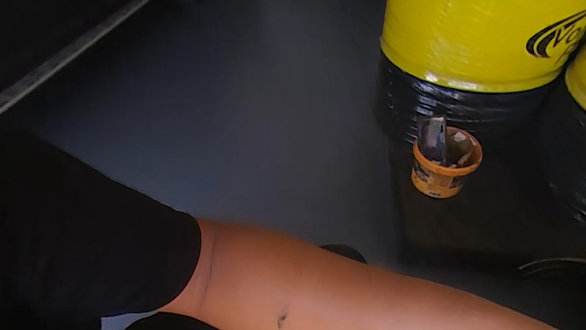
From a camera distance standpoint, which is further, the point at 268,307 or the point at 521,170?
the point at 521,170

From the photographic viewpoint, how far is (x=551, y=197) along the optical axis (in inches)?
34.96

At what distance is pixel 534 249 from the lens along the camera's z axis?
0.86 metres

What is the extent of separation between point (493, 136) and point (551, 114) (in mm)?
153

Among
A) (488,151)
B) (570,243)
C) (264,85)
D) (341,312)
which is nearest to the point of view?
(341,312)

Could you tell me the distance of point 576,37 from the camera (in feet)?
2.64

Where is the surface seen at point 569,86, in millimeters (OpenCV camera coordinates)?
(763, -216, 859)

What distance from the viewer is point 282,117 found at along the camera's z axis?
0.49 metres

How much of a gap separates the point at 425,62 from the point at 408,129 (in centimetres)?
23.4

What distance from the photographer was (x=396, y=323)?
0.20m

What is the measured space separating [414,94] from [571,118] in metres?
0.42

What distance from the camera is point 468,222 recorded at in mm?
945

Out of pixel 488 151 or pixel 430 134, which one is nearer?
pixel 430 134

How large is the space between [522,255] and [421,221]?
10.63 inches

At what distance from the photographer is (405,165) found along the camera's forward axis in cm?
120.1

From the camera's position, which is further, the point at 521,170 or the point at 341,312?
the point at 521,170

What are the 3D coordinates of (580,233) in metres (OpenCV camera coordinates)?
(0.774, 0.184, 0.840)

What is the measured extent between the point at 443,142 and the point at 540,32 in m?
0.34

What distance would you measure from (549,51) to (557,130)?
0.23m

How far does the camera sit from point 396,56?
100.8cm

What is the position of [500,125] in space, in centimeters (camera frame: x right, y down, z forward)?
(64.4, -12.3, 96.7)

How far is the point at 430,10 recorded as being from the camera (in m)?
0.95

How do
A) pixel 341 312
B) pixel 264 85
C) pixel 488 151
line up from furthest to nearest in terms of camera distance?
pixel 488 151 > pixel 264 85 > pixel 341 312
